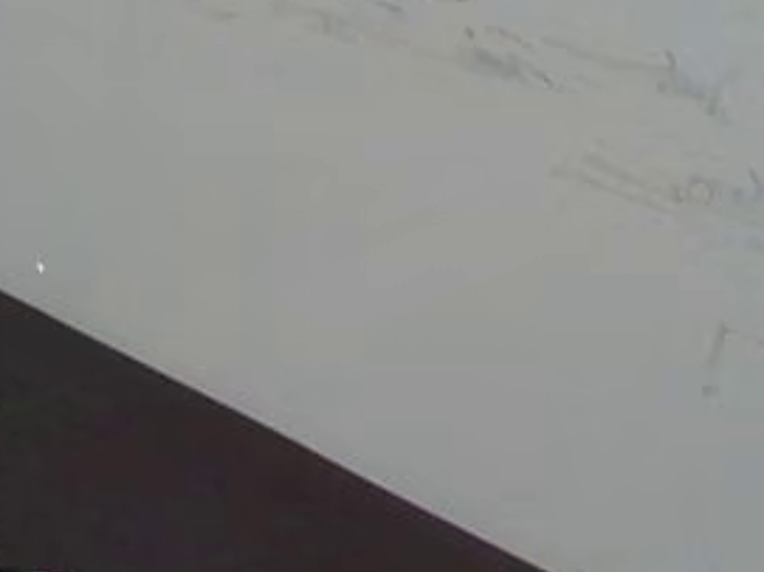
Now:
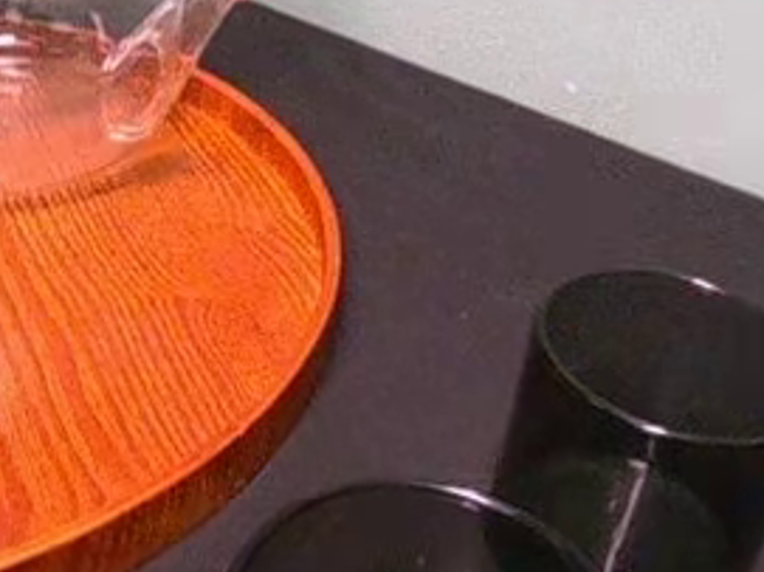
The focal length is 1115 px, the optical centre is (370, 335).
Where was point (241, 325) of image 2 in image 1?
out of view
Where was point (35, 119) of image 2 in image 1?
out of view
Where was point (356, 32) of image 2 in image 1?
out of view
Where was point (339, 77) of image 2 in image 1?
out of view
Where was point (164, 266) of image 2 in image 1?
out of view
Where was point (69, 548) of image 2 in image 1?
out of view
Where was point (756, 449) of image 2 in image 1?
out of view
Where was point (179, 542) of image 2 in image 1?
out of view
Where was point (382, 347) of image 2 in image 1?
out of view
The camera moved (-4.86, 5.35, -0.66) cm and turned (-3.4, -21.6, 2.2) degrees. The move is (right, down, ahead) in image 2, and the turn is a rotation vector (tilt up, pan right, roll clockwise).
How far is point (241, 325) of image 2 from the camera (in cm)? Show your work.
In image 1: out of view, so can't triangulate
Depth ≈ 32.6 cm
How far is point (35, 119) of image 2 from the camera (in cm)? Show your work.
In image 1: out of view, so can't triangulate
Depth ≈ 34.3 cm
